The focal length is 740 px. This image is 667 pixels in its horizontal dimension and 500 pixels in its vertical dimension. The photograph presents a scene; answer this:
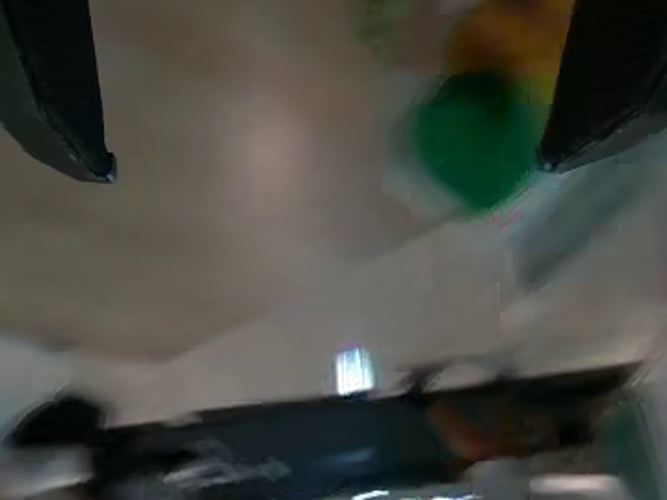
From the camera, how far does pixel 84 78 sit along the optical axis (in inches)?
3.59

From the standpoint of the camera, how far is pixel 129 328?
2.710ft

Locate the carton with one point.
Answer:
[485,123]

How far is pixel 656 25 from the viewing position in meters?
0.084

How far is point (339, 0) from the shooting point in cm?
40.2

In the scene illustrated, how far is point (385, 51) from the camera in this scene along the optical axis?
17.24 inches

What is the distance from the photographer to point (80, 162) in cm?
9.6
